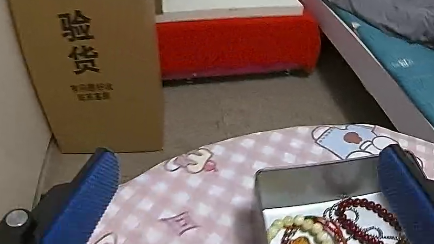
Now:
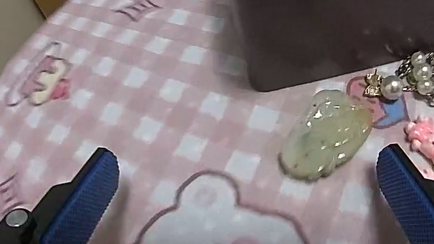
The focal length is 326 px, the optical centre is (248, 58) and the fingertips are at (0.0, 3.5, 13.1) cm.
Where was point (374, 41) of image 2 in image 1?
out of view
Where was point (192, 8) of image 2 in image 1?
[223, 234]
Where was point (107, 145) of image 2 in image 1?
out of view
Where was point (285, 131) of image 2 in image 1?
out of view
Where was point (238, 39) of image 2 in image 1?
out of view
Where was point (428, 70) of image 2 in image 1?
out of view
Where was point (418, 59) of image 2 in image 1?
out of view
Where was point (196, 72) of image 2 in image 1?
out of view
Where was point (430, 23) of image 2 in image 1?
out of view
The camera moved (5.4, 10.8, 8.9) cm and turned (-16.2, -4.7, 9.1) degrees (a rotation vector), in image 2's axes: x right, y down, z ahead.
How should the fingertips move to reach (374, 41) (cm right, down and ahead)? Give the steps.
Same point in image 1: out of view, so can't triangulate
Estimated depth ≈ 14.0 cm
Right of the camera ≈ 5.8 cm
Down from the camera ≈ -0.8 cm
Offset = (right, down, depth) - fingertips = (5.8, -0.8, 14.0) - (0.0, 3.5, 13.1) = (5.8, -4.3, 0.9) cm
Between the fingers? no
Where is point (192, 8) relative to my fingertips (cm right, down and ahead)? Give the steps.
Same point in image 1: (223, 234)
Lens distortion: too large to triangulate
Estimated depth ≈ 19.8 cm
Right of the camera = (x - centre x) * depth / focal length = (192 - 248) * 19.8 / 326 = -3.4 cm
Down from the camera = (y - centre y) * depth / focal length = (8 - 58) * 19.8 / 326 = -3.0 cm
Offset = (right, down, depth) - fingertips = (-3.4, -3.0, 19.8) - (0.0, 3.5, 13.1) = (-3.4, -6.5, 6.7) cm
Between the fingers? no
